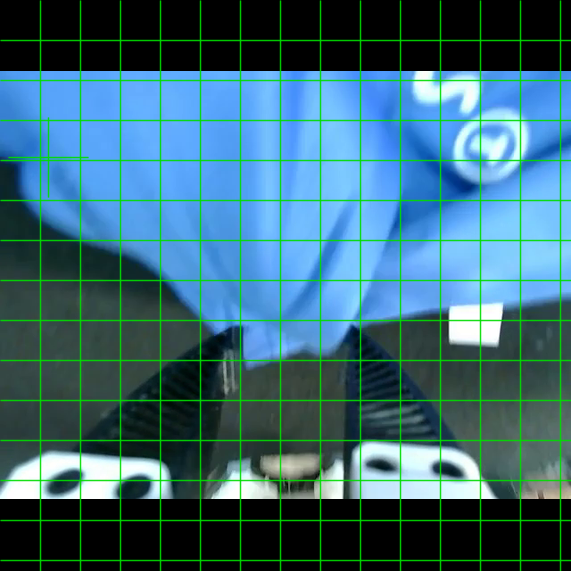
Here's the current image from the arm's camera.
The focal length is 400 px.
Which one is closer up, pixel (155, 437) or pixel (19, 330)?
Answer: Going with pixel (155, 437).
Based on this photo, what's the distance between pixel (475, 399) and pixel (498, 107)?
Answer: My estimate is 13.4 centimeters.
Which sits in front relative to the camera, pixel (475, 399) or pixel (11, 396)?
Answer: Pixel (11, 396) is closer to the camera.
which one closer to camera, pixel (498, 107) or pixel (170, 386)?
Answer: Pixel (170, 386) is in front.
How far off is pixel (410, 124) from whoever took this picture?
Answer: The depth is 12.0 centimeters.
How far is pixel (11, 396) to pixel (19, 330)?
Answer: 3.2 centimeters or so.
